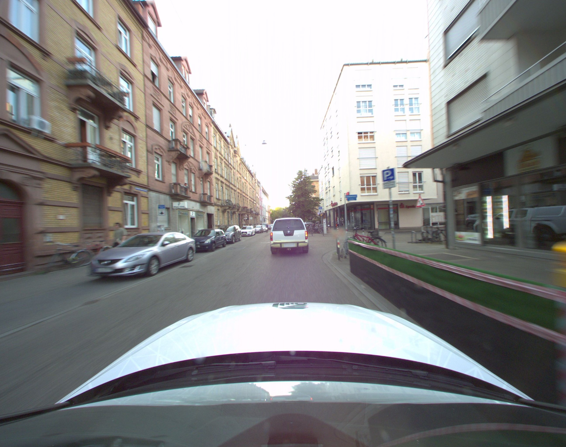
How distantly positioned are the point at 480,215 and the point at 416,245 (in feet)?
11.6

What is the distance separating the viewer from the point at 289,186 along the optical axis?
1760 inches

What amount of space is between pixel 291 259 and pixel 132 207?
445 inches

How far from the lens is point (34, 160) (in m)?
7.99

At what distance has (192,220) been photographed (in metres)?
21.6

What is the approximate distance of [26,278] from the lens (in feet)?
24.0

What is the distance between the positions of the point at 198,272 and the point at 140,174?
10439mm

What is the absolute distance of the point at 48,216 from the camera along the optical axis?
27.4 ft

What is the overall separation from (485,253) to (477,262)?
1661mm

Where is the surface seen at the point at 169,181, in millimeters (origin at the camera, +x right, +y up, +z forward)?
(-9579, 3298, 17277)

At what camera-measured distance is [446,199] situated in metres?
9.18

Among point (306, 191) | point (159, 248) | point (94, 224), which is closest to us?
point (159, 248)

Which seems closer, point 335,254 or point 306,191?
point 335,254

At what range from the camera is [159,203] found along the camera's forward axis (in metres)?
14.9

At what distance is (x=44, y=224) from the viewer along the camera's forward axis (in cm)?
820

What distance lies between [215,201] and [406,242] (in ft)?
76.5

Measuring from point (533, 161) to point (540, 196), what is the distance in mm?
4794

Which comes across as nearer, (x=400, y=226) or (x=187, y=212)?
(x=187, y=212)

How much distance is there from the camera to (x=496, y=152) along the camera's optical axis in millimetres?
6969

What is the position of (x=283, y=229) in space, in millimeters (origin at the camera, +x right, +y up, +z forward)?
(-139, -338, 9603)

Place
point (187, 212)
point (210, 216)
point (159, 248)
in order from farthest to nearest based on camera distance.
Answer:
point (210, 216) → point (187, 212) → point (159, 248)

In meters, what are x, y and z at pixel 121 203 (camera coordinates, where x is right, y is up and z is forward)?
(-9.44, 1.06, 12.12)

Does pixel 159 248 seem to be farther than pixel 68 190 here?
No
